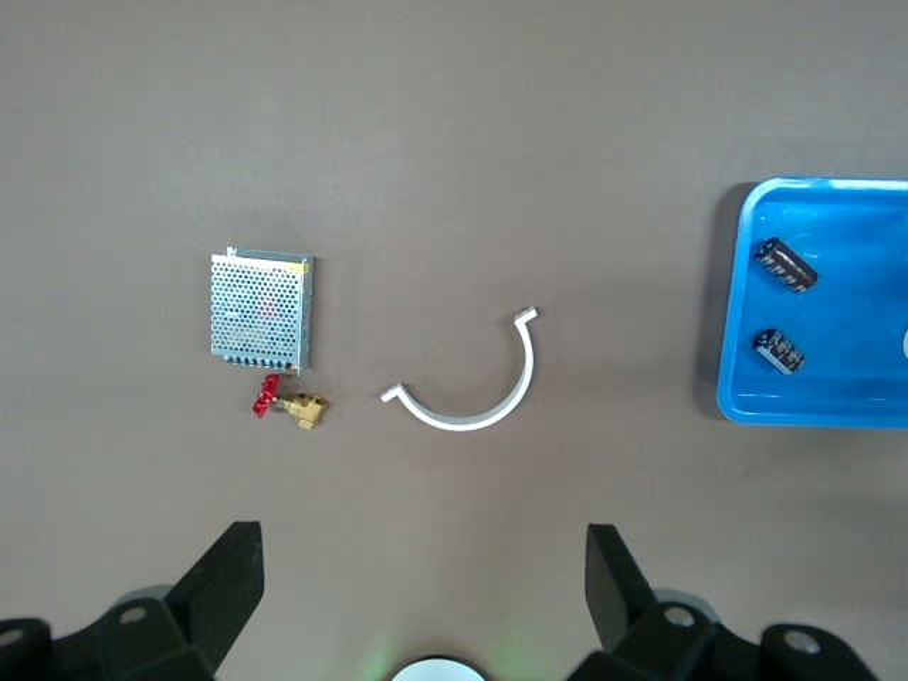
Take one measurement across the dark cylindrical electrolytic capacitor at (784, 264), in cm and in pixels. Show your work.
True size ≈ 6.5 cm
Edges: (760, 244), (809, 285)
Size in the image = √((809 − 760)² + (285 − 244)²) = 64 px
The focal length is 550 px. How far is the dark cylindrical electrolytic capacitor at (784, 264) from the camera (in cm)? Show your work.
Distance from the camera = focal length × true size / size in the image = 550 × 6.5 / 64 = 55.9 cm
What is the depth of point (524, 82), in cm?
56.6
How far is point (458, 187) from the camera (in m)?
0.591
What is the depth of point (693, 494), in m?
0.661
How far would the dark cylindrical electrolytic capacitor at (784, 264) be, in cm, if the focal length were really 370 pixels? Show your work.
Distance from the camera = focal length × true size / size in the image = 370 × 6.5 / 64 = 37.6 cm
